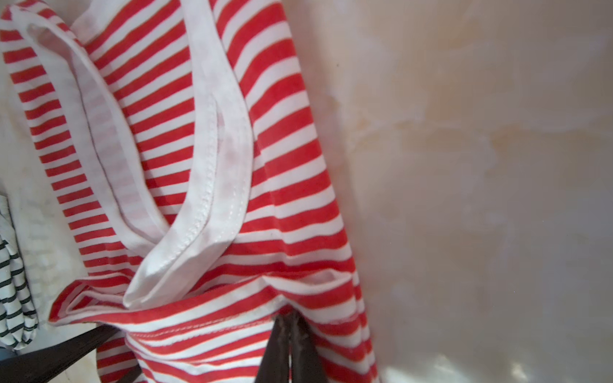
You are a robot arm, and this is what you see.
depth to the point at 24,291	0.26 m.
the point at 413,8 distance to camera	0.07 m.
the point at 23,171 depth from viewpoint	0.21 m.
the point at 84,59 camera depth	0.12 m.
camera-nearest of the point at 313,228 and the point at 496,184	The point at 496,184.
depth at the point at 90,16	0.12 m.
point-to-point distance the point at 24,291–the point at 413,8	0.44 m.
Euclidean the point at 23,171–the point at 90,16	0.20 m.
